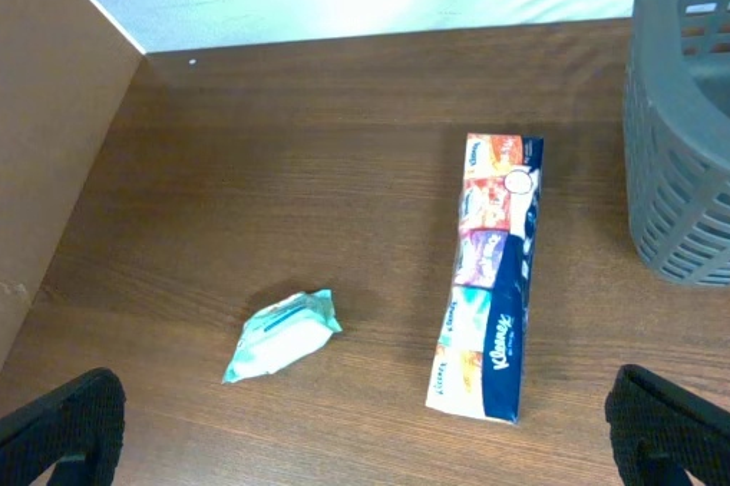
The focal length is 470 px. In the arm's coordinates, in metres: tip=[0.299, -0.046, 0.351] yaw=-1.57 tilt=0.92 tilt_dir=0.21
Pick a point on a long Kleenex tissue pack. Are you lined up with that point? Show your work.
Long Kleenex tissue pack: pixel (476, 373)
Where the gripper would land, going straight down: (487, 433)
Gap right in the image: about -0.002 m
Gap up in the image: about 0.045 m
Image right, in the arm's axes = (cos(yaw), sin(yaw)) = (cos(-1.57), sin(-1.57)) = (0.001, -1.000)
Image up, in the arm's axes = (-sin(yaw), cos(yaw)) = (1.000, 0.001)
Move = gap right * image right + gap up * image up = -0.002 * (0.001, -1.000) + 0.045 * (1.000, 0.001) = (0.045, 0.002) m
New position = tip + move = (0.299, -0.046) + (0.045, 0.002) = (0.344, -0.044) m
Distance to move = sqrt(0.045^2 + 0.002^2) = 0.045 m
Lined up (within 0.02 m)? 0.045 >= 0.02, so no
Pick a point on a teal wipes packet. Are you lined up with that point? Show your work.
Teal wipes packet: pixel (291, 327)
Where the gripper would land, going straight down: (487, 433)
Gap right in the image: about -0.176 m
Gap up in the image: about 0.092 m
Image right, in the arm's axes = (cos(yaw), sin(yaw)) = (cos(-1.57), sin(-1.57)) = (0.001, -1.000)
Image up, in the arm's axes = (-sin(yaw), cos(yaw)) = (1.000, 0.001)
Move = gap right * image right + gap up * image up = -0.176 * (0.001, -1.000) + 0.092 * (1.000, 0.001) = (0.092, 0.176) m
New position = tip + move = (0.299, -0.046) + (0.092, 0.176) = (0.391, 0.130) m
Distance to move = sqrt(0.092^2 + 0.176^2) = 0.199 m
Lined up (within 0.02 m)? 0.199 >= 0.02, so no
